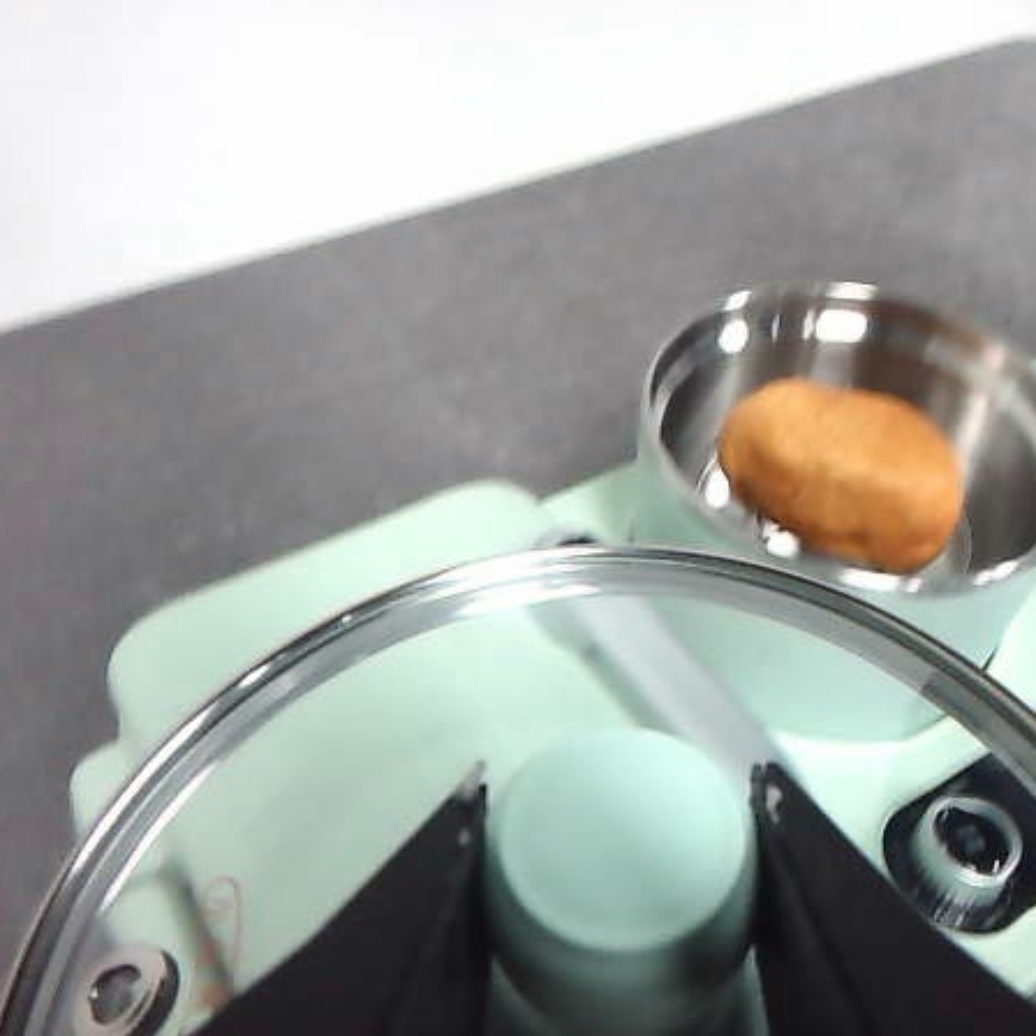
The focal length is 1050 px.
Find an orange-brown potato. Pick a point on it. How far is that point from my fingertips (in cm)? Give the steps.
Where the fingertips would meet: at (629, 808), depth: about 12.3 cm
Orange-brown potato: at (840, 475), depth: about 36.8 cm
Forward = object depth - fingertip depth = 36.8 - 12.3 = 24.5 cm
Right of the fingertips: about 7.6 cm
Down from the fingertips: about -5.8 cm
Total distance = sqrt(forward^2 + right^2 + down^2) = sqrt(24.5^2 + 7.6^2 + (-5.8)^2) = 26.3 cm
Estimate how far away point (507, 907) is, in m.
0.099
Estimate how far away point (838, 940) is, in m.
0.084
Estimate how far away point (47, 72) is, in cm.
52.0
